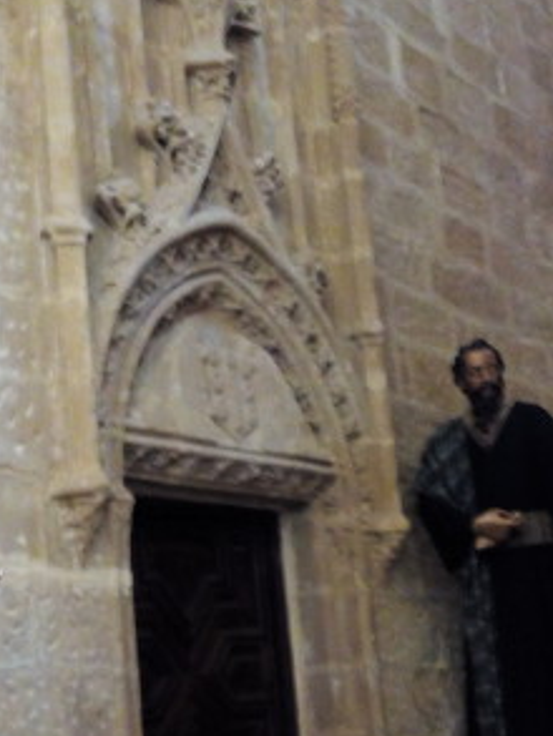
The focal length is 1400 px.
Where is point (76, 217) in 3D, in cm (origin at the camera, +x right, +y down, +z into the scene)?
(-55, -41, 392)

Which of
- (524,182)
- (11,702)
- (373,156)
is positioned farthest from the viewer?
(524,182)

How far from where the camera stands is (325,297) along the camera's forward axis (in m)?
5.03

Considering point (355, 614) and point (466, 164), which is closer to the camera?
point (355, 614)

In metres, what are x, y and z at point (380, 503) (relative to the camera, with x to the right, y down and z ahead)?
(0.36, 0.47, 4.86)

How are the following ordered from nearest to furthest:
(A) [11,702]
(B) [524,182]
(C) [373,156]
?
1. (A) [11,702]
2. (C) [373,156]
3. (B) [524,182]

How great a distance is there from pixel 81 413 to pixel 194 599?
939 millimetres

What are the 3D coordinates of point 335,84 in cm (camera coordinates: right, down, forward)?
(22, -104, 533)

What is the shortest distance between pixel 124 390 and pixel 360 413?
1.20 meters

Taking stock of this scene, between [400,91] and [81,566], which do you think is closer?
[81,566]

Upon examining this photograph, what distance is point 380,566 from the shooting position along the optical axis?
15.9 feet

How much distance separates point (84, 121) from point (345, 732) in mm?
2125

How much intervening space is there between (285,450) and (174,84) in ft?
4.08

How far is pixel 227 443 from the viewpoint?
4.41 m

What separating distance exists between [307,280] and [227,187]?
455 millimetres

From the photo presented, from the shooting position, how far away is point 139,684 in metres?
4.05

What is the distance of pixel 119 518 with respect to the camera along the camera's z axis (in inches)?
150

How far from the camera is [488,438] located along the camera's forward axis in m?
5.07

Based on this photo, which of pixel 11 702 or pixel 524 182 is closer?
pixel 11 702

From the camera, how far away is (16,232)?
3.89 metres

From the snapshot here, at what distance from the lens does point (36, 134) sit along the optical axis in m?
4.02

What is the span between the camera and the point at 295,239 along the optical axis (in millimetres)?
4999

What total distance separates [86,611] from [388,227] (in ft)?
7.92
